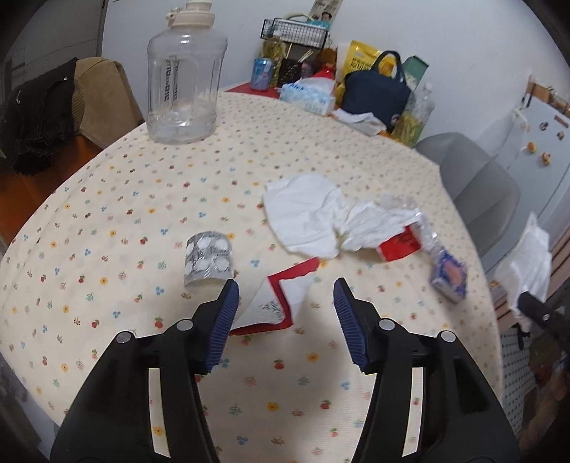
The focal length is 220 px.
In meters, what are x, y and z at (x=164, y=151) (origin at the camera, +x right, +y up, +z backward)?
(-0.174, 0.112, -0.270)

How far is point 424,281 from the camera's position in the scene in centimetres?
21.7

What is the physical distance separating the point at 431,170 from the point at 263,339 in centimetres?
62.3

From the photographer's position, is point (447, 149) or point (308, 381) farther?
point (447, 149)

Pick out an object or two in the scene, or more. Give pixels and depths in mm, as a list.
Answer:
- crumpled white tissue (306, 220): 213 mm
- foil blister pack (208, 258): 148 mm
- small blue-and-pink pack (449, 274): 211 mm
- worktop (106, 199): 186 mm
- red packet (398, 245): 237 mm
- torn red-and-white wrapper (281, 299): 164 mm

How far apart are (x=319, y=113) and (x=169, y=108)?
39.0 centimetres

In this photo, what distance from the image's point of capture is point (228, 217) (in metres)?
0.213

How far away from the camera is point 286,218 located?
214 millimetres

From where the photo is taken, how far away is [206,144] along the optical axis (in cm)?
30.1

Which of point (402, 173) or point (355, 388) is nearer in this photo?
point (355, 388)

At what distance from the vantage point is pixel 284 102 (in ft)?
1.722

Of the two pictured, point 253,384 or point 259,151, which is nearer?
point 253,384

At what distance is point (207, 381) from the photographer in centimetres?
11.2

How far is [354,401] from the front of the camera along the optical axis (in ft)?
0.389

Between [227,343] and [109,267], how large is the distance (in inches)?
4.72

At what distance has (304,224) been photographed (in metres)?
0.212

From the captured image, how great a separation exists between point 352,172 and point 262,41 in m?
0.878

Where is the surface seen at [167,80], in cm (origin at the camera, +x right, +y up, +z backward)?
(-16.0, 20.2, -21.6)
